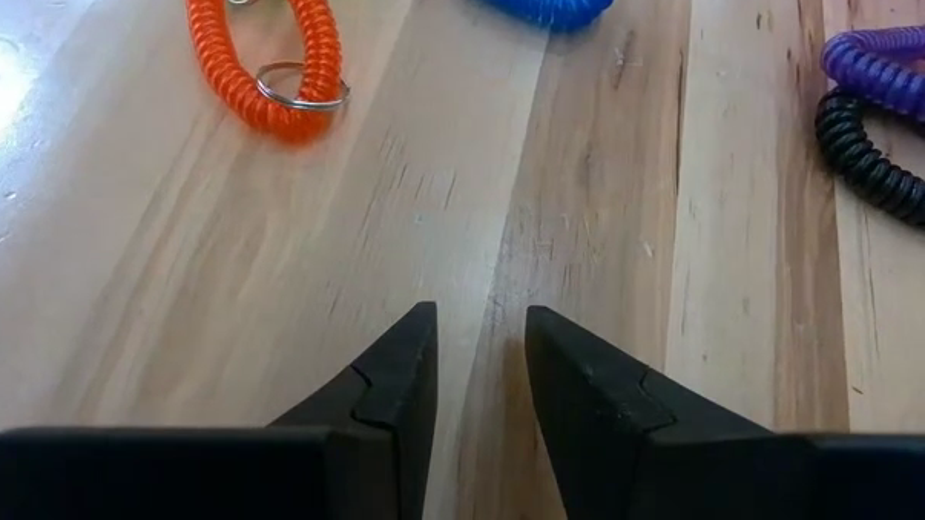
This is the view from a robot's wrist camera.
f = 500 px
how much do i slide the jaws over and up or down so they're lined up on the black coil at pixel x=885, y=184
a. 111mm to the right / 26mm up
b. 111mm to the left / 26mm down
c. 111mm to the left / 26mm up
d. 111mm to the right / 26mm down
a

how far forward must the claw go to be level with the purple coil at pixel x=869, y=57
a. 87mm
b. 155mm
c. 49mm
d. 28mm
c

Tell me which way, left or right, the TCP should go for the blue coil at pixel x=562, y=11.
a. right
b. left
a

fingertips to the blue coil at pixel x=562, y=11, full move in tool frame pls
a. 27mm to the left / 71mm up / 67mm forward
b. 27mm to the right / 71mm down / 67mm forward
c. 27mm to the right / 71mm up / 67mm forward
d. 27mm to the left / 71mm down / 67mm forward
c

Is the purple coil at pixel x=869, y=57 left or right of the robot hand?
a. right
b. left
a

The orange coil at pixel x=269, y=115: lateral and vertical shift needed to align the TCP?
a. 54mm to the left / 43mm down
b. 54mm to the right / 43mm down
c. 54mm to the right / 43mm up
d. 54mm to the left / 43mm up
d

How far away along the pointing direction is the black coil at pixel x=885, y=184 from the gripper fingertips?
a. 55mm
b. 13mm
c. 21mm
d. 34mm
d

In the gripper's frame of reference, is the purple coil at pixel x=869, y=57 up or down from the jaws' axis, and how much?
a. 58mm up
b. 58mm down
a

